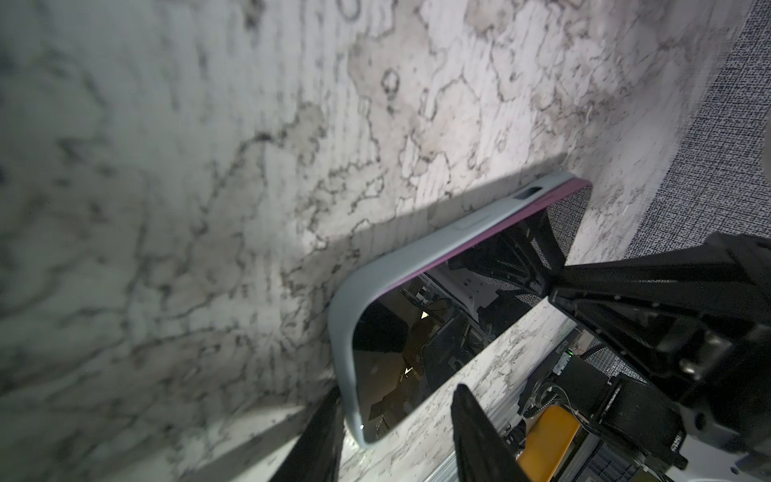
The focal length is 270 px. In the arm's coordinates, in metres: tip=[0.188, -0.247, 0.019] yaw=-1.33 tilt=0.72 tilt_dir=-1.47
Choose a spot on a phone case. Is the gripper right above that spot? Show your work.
Phone case: at (346, 308)
Where the gripper would land: (387, 396)
Offset right in the image ≈ -0.010 m
Offset up in the image ≈ 0.043 m
Image right, in the arm's axes = (cos(yaw), sin(yaw)) = (cos(-1.33), sin(-1.33)) = (0.238, -0.971)
Image up, in the arm's axes = (-sin(yaw), cos(yaw)) = (0.971, 0.238)
Move = offset right * image right + offset up * image up = -0.010 * (0.238, -0.971) + 0.043 * (0.971, 0.238) = (0.039, 0.020) m
Target = tip + move = (0.188, -0.247) + (0.039, 0.020) = (0.227, -0.227) m
Length of the move = sqrt(0.039^2 + 0.020^2) = 0.044 m
Lined up (within 0.02 m)? 0.044 >= 0.02, so no
